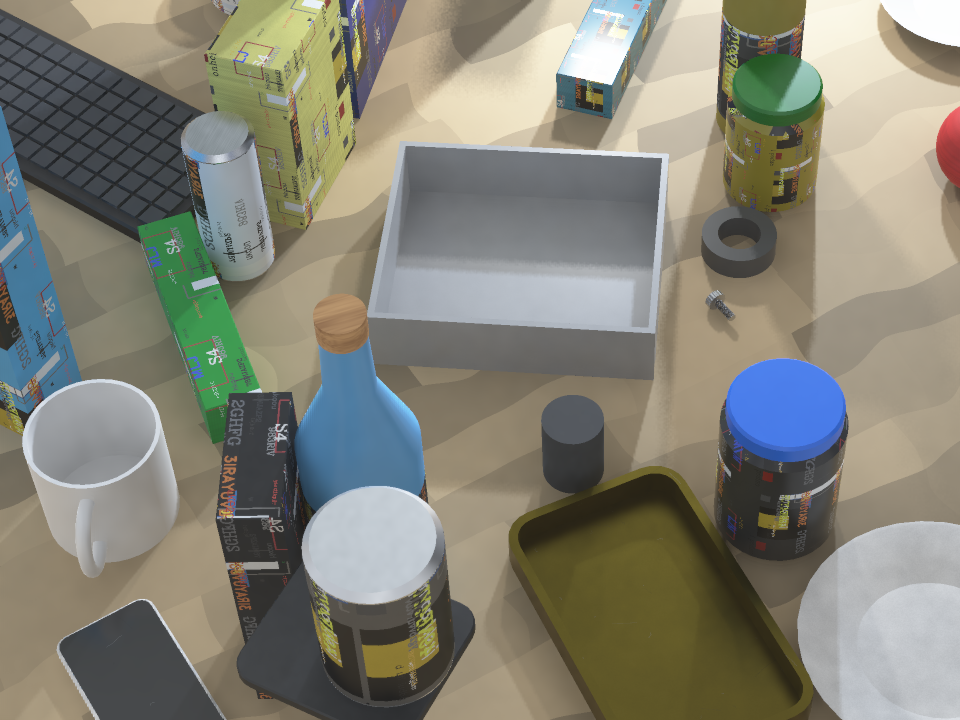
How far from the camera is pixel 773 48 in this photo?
1.606m

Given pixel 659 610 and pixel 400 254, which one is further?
pixel 400 254

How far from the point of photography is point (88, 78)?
1.741 m

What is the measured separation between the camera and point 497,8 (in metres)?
1.799

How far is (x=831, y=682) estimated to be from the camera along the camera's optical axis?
4.441ft

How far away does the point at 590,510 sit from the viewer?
1458 mm

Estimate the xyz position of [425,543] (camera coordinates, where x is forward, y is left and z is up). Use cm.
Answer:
(109.8, 2.8, -9.4)

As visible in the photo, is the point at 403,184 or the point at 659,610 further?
the point at 403,184

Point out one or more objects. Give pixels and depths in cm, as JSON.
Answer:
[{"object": "mug", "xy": [98, 451], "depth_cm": 150.2}, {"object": "can", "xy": [380, 595], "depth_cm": 108.0}]

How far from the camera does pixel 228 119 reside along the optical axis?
153.4 centimetres

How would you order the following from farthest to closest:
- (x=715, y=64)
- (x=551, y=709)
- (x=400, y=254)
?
1. (x=715, y=64)
2. (x=400, y=254)
3. (x=551, y=709)

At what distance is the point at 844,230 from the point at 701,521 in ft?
1.016

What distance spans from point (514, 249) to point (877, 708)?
46.5 centimetres

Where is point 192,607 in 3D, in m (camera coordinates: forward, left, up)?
(1.429, 0.192, -0.165)

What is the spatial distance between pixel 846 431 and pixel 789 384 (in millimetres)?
47

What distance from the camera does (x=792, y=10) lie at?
5.198 feet

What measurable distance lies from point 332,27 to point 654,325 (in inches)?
13.15

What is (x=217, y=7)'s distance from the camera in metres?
1.807
